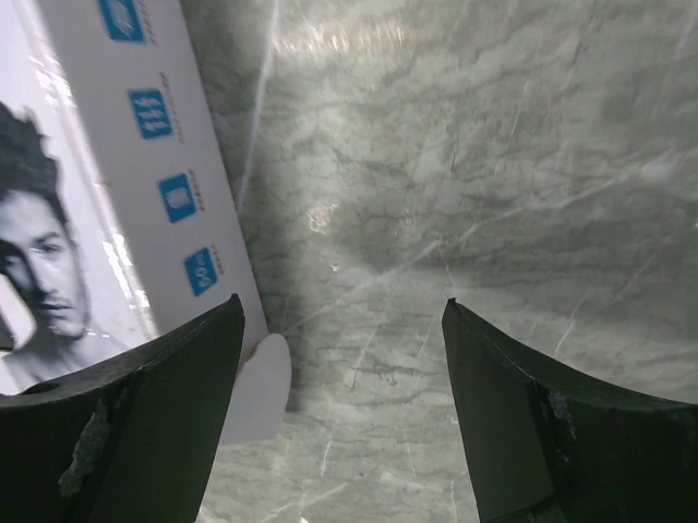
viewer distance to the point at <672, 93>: 123 millimetres
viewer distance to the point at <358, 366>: 201 millimetres
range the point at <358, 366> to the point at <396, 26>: 141 millimetres
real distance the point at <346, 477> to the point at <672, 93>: 225 millimetres
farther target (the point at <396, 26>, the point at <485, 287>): The point at <485, 287>
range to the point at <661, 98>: 124 millimetres
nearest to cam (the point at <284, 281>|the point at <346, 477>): The point at <284, 281>
